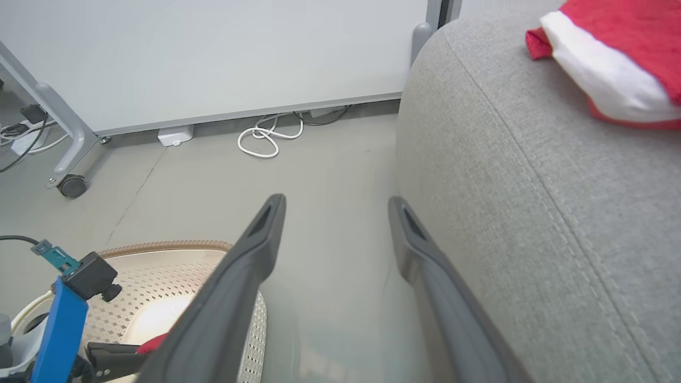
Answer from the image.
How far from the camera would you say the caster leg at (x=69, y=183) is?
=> Its depth is about 653 mm.
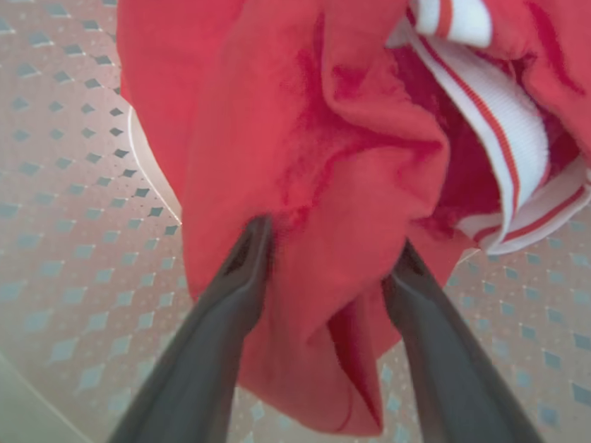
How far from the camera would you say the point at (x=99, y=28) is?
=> Its depth is about 133 mm.
